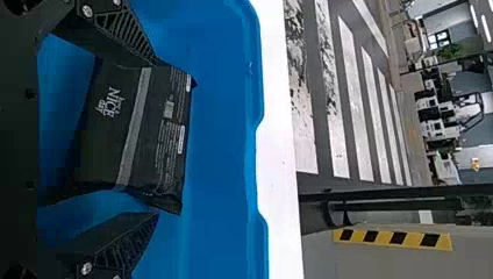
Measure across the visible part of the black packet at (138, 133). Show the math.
Physical size ≈ 7.6 cm
Edge pixels: (80, 123), (186, 142)
Size in the image = sqrt((186 - 80)^2 + (142 - 123)^2) = 108 px
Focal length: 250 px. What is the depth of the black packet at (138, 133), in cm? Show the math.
Distance from the camera = focal length * physical size / size in the image = 250 * 7.6 / 108 = 17.6 cm
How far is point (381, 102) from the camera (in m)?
4.48
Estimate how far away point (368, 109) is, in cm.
369.8
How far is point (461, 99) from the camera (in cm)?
629.9
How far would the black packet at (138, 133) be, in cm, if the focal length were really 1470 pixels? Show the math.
Distance from the camera = focal length * physical size / size in the image = 1470 * 7.6 / 108 = 103.4 cm
